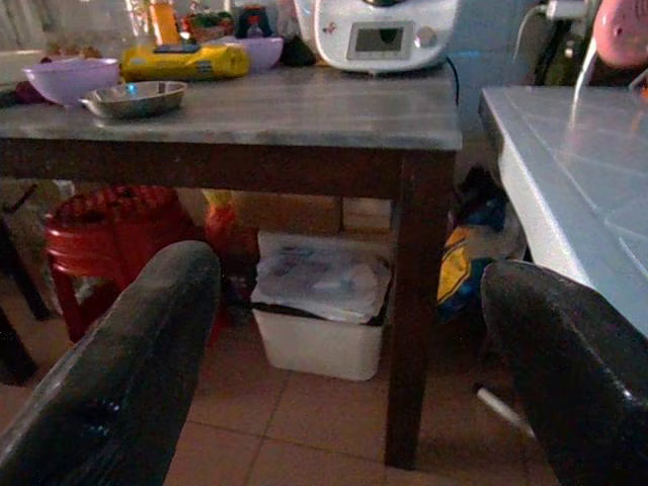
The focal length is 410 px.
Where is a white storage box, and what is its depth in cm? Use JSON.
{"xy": [340, 349], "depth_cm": 97.8}
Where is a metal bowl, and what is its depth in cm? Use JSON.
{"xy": [152, 98], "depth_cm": 58.2}
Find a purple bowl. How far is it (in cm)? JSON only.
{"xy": [264, 50], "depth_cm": 94.7}
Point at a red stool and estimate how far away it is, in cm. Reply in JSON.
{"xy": [104, 233], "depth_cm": 86.6}
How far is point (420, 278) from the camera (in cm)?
58.2
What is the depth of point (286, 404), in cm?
99.9
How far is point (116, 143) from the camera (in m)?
0.588
